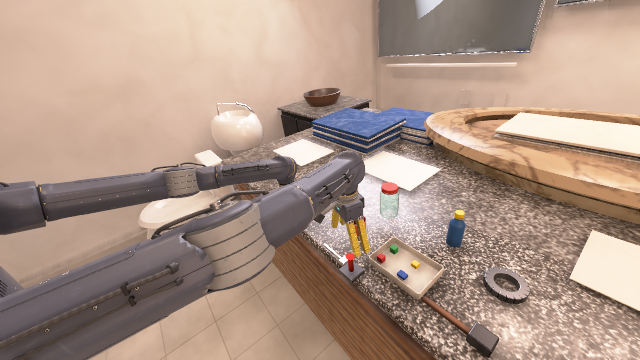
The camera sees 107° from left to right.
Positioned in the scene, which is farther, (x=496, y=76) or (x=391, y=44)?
(x=391, y=44)

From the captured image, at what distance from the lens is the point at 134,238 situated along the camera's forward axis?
231.0cm

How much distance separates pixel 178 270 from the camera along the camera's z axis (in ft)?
0.886

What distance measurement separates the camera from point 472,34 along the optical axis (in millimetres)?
2422

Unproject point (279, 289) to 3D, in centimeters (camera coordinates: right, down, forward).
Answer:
(-29.0, 78.4, 172.4)

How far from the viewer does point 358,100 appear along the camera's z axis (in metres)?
2.598

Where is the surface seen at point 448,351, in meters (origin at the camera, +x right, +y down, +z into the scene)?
(0.293, 0.391, 0.548)

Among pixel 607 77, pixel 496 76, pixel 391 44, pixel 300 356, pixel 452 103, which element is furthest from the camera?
pixel 391 44

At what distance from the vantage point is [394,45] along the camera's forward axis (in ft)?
10.228

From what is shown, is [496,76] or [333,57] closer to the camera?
[496,76]

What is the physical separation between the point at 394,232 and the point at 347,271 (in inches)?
9.89

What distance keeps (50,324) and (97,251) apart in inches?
106.35

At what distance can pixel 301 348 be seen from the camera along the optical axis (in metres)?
1.376

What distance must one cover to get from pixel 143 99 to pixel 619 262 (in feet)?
9.434

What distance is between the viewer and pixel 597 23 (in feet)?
6.113

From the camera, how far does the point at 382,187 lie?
0.913 metres

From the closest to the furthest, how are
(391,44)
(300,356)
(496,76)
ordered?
(300,356), (496,76), (391,44)

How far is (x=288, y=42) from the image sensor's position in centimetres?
266.5

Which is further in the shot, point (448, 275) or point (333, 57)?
point (333, 57)

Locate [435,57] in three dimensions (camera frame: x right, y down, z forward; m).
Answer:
(1.386, -1.470, 2.888)

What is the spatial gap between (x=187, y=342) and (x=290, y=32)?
2.908 m

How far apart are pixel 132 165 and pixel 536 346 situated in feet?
9.078

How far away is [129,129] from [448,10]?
3.287 metres
